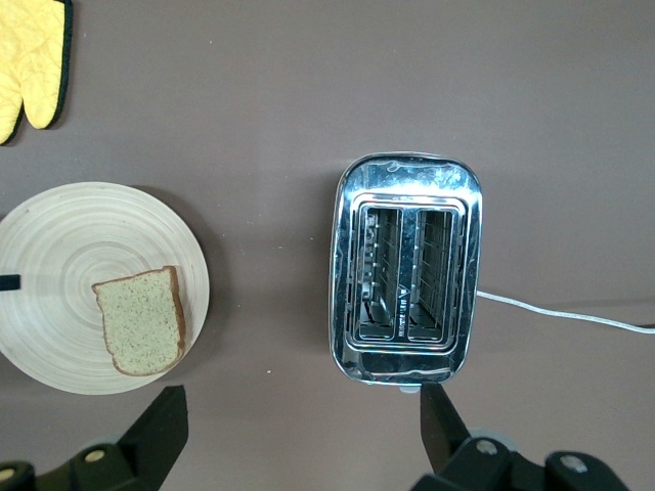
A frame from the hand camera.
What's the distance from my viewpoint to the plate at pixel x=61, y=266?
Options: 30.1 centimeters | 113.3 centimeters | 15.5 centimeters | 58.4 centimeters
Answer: 58.4 centimeters
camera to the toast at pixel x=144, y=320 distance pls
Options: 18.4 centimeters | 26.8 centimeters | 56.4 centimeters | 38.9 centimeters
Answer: 56.4 centimeters
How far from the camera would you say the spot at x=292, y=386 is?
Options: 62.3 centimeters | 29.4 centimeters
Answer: 62.3 centimeters
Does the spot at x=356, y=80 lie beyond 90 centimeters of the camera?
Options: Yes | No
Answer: No
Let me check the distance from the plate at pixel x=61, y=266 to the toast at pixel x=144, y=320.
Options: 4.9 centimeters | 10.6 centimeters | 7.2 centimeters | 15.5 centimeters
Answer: 15.5 centimeters
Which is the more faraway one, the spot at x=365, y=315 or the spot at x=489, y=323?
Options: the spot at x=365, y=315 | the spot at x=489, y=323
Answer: the spot at x=489, y=323
